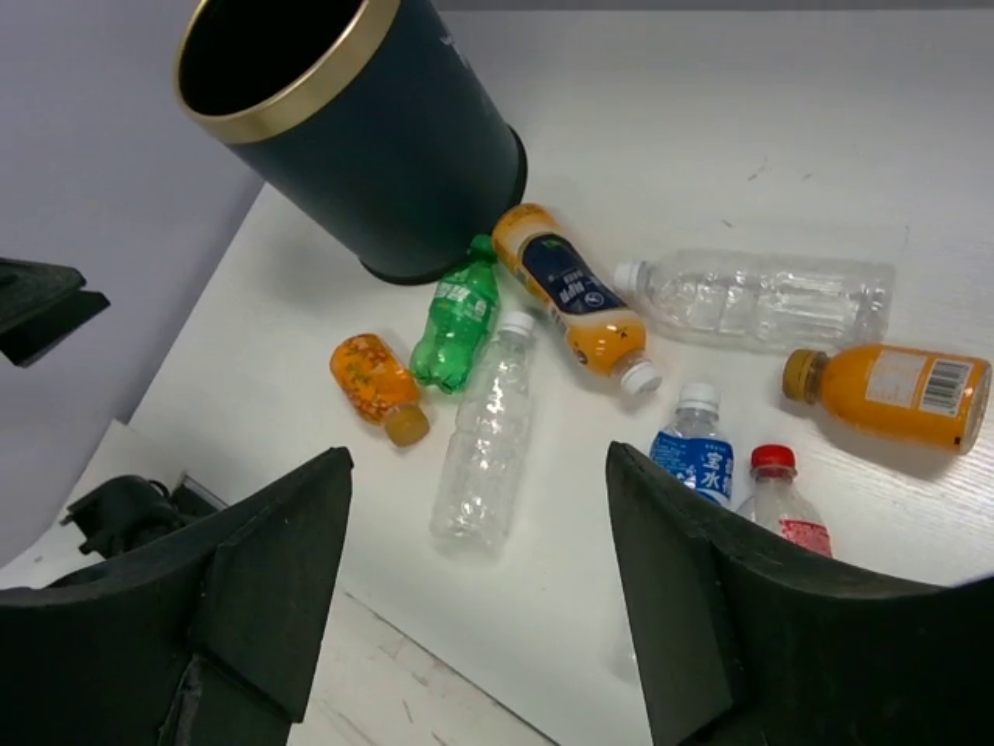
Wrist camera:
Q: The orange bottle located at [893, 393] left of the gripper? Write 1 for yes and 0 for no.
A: 0
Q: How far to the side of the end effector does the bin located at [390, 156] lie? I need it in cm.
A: For the bin located at [390, 156]: 8.5 cm left.
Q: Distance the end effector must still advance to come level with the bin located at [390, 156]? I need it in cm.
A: Roughly 39.5 cm ahead of the tips.
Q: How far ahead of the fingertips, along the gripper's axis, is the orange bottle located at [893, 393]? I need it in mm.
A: 159 mm in the pointing direction.
